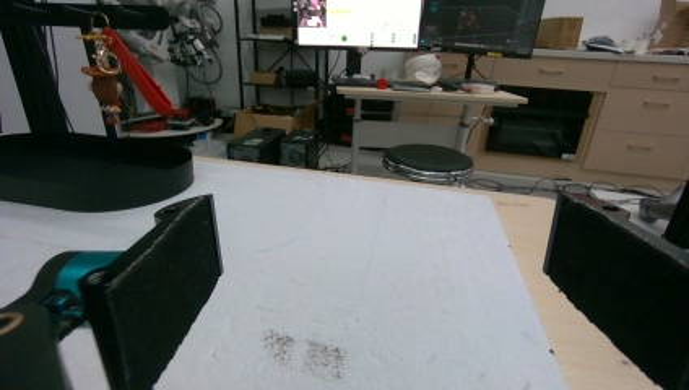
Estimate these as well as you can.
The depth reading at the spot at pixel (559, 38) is 7.3 ft.
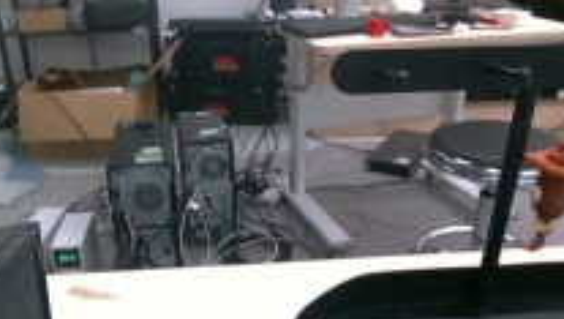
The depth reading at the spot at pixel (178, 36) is 9.0 ft.
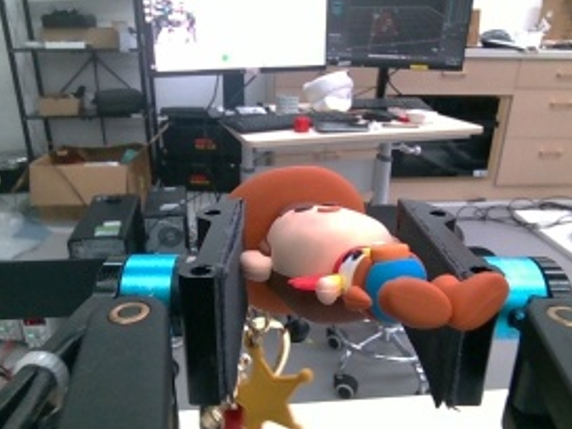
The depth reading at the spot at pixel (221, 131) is 8.6 ft.
